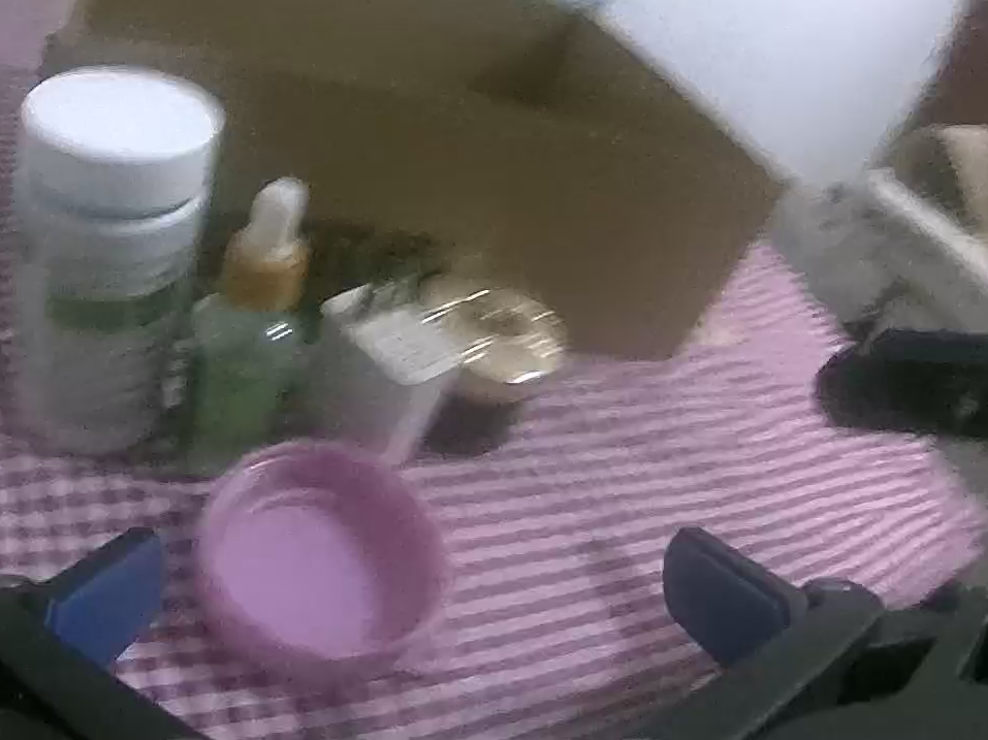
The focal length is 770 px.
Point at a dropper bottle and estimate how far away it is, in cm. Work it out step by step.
Position in the image: (254, 323)
Endpoints: (192, 322), (298, 329)
Size in the image = √((298 - 192)² + (329 - 322)²) = 106 px
Physical size ≈ 3.1 cm
Distance = focal length × physical size / size in the image = 770 × 3.1 / 106 = 22.5 cm
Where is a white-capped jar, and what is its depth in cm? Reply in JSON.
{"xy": [115, 261], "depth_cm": 18.8}
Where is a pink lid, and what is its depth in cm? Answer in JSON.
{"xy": [321, 566], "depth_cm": 23.0}
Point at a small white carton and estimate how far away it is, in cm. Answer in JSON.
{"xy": [383, 375], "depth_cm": 24.9}
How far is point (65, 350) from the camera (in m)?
0.204
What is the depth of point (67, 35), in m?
0.202
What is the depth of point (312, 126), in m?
0.241
